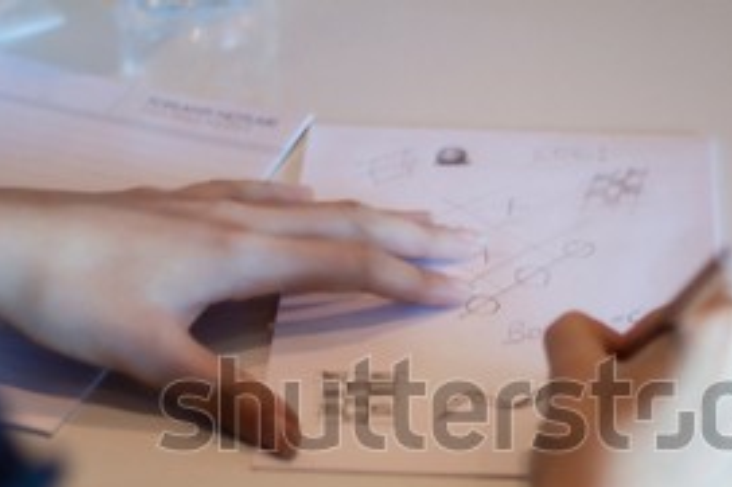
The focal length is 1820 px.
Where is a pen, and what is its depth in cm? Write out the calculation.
Location: (676, 308)
Endpoints: (620, 359), (730, 256)
Apparent size = √((730 - 620)² + (359 - 256)²) = 151 px
Real size ≈ 5.6 cm
Depth = focal length × real size / apparent size = 1820 × 5.6 / 151 = 67.5 cm
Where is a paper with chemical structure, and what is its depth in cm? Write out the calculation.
Location: (515, 286)
Endpoints: (262, 458), (709, 141)
Apparent size = √((709 - 262)² + (458 - 141)²) = 548 px
Real size ≈ 22.7 cm
Depth = focal length × real size / apparent size = 1820 × 22.7 / 548 = 75.4 cm
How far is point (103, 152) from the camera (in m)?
0.83
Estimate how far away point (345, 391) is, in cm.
71.6
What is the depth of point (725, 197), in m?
0.79
